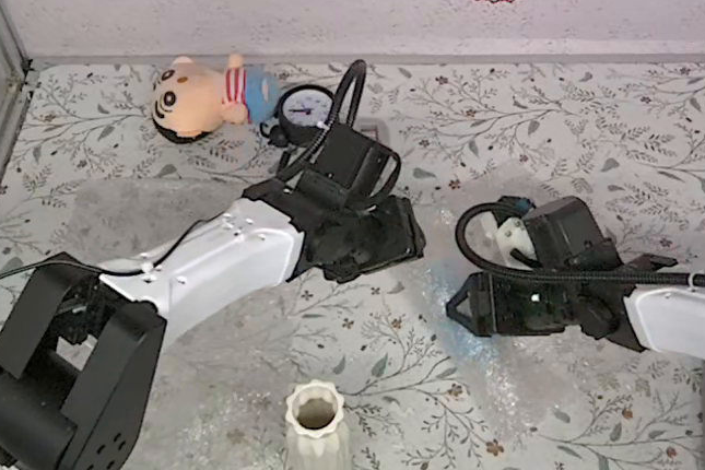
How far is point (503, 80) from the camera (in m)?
1.229
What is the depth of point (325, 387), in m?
0.730
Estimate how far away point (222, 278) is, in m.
0.581
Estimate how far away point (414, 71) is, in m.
1.234
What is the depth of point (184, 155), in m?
1.129
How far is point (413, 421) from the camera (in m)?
0.889
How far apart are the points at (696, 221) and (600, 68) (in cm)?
28.6
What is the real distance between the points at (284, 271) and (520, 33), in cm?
73.1
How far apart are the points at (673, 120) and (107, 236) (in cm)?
80.0
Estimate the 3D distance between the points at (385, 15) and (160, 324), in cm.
81.1
